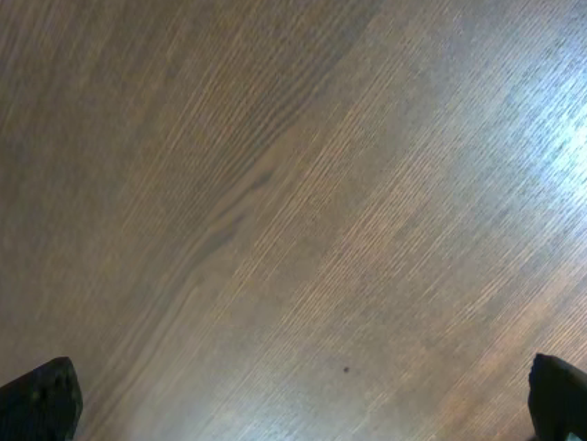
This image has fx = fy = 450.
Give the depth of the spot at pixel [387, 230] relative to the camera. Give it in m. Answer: 0.318 metres
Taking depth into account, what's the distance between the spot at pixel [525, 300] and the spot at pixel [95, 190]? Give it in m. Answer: 0.323 metres
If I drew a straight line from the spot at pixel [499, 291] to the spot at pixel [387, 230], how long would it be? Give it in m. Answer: 0.098 metres
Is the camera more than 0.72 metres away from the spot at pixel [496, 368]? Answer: No
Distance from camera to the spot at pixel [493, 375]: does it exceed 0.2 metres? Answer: Yes
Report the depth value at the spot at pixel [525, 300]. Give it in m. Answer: 0.333 metres
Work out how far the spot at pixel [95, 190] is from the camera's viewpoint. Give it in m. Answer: 0.314 metres
